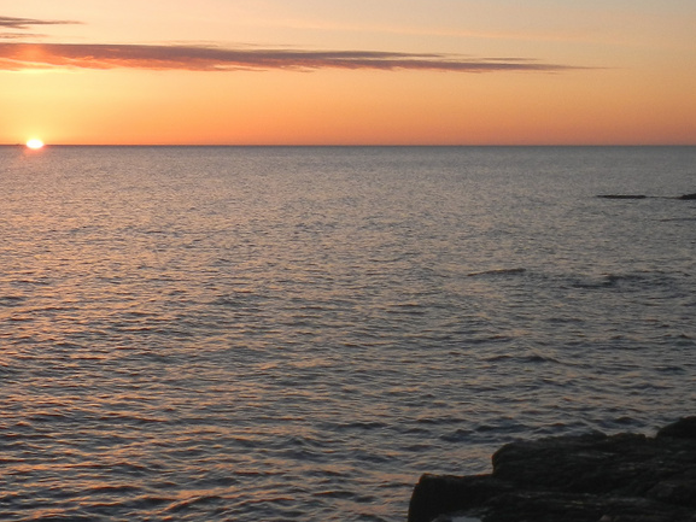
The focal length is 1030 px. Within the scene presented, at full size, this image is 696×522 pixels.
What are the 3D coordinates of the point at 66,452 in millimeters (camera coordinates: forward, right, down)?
(29037, -7606, 5267)

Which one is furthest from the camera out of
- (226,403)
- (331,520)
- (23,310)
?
(23,310)

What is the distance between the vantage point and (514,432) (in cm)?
2852

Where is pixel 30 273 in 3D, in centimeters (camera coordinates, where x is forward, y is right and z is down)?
(7080, -2082, 84)

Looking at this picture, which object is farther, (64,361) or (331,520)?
(64,361)

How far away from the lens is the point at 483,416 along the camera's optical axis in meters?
30.5

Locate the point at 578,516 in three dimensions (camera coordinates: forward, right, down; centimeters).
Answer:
(1754, 403, 448)

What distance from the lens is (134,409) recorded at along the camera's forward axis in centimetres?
3355

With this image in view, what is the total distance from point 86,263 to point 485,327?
4024 cm

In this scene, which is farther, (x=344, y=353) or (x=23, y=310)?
(x=23, y=310)

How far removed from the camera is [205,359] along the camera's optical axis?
135 ft

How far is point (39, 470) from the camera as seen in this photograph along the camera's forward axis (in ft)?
90.2

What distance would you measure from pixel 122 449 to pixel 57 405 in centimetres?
605

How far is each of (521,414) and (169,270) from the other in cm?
4461

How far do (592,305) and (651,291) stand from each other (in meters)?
6.19

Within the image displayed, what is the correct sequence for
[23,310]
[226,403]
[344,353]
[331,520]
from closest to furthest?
1. [331,520]
2. [226,403]
3. [344,353]
4. [23,310]

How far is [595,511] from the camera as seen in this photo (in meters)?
17.7

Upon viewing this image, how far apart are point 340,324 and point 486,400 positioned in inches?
629

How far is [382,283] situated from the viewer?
61.4 metres

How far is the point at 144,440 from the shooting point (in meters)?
30.0

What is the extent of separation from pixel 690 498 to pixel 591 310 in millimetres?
31445

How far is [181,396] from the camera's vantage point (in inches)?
1381

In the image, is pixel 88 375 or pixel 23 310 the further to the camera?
pixel 23 310
